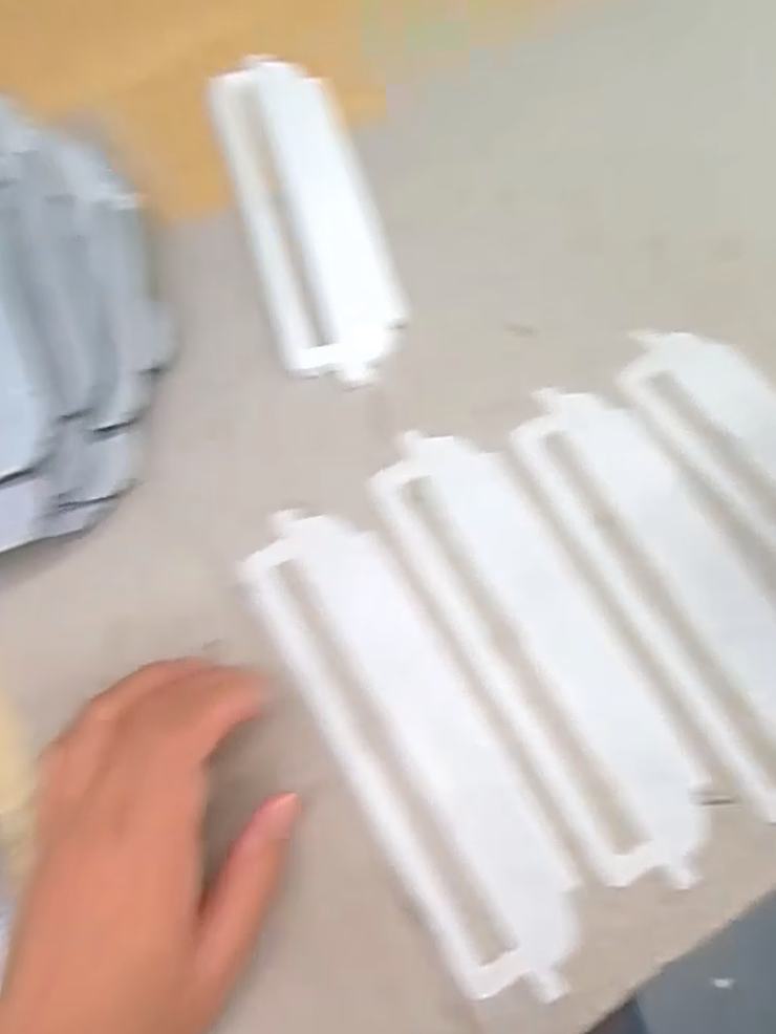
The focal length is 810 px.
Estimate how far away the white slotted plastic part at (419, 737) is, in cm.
30.3
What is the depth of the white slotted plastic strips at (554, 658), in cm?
31.2
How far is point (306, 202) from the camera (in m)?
0.376
